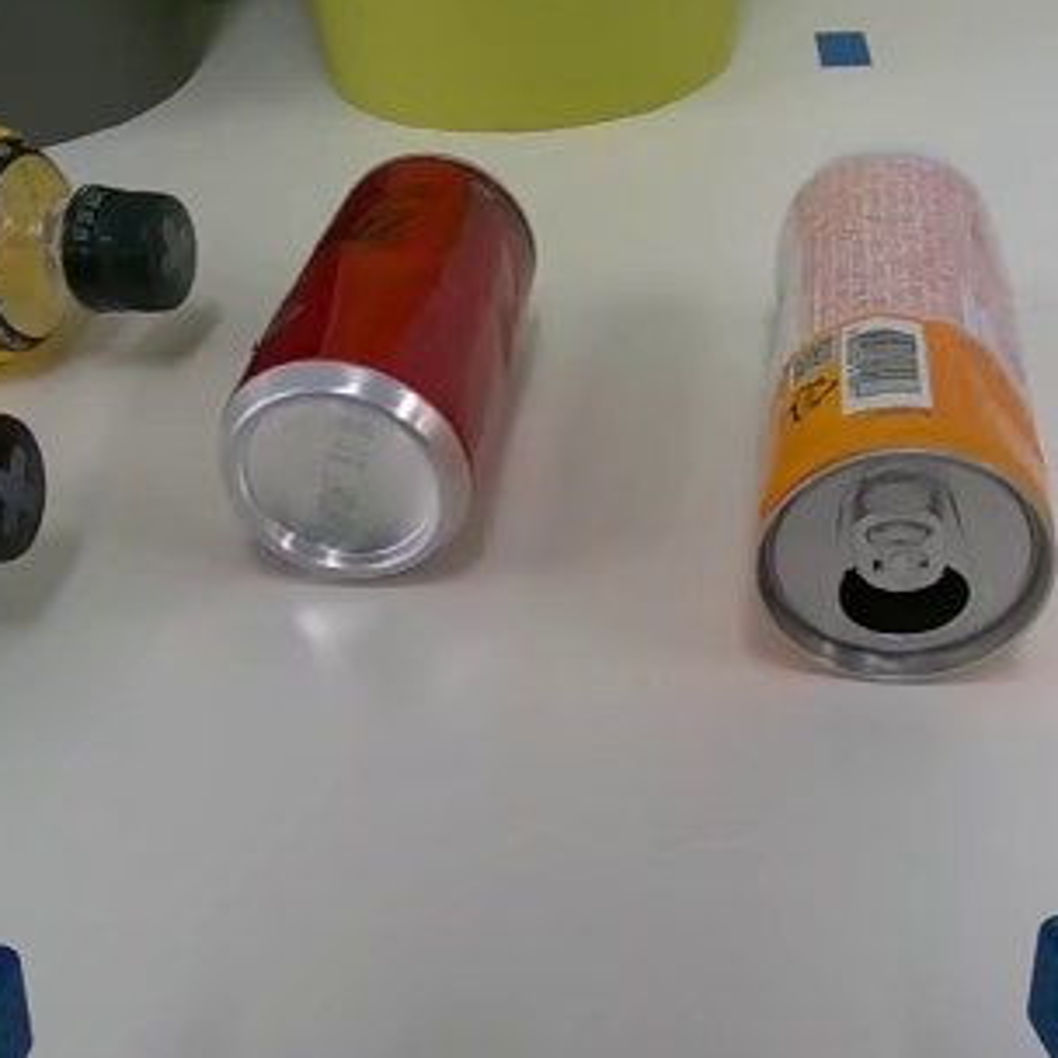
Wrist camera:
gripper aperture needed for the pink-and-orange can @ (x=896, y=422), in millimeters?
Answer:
47 mm or so.
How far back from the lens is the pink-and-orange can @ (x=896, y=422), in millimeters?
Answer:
That's 230 mm.
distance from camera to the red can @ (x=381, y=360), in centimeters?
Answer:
Around 25.9 cm.
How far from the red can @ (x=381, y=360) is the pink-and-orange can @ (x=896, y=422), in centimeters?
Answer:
roughly 9.6 cm
